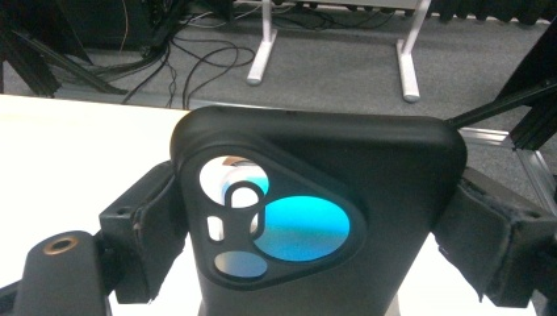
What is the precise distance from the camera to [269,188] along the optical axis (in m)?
0.077

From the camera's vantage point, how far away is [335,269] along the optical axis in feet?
0.302

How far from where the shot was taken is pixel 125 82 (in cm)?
143.3

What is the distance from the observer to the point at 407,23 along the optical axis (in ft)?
5.977

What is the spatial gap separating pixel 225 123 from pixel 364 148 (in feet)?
0.117

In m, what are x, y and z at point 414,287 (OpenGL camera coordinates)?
(0.114, -0.108, -0.236)

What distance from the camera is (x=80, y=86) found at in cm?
138.6

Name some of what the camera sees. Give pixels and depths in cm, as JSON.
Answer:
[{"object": "black phone case", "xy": [368, 163], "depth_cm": 7.4}]

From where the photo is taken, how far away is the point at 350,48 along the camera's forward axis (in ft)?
5.377

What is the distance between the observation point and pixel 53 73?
1.358 m

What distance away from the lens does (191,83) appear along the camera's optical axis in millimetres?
1431

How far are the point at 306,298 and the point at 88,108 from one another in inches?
16.17

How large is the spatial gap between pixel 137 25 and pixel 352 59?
1.103m

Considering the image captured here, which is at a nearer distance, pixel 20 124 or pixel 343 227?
pixel 343 227

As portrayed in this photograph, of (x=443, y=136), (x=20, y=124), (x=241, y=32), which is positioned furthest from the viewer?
(x=241, y=32)

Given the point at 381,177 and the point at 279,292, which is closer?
the point at 381,177

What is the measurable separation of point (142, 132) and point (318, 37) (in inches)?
61.77

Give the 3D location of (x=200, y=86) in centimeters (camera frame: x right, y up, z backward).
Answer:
(-38.6, 35.5, -142.3)
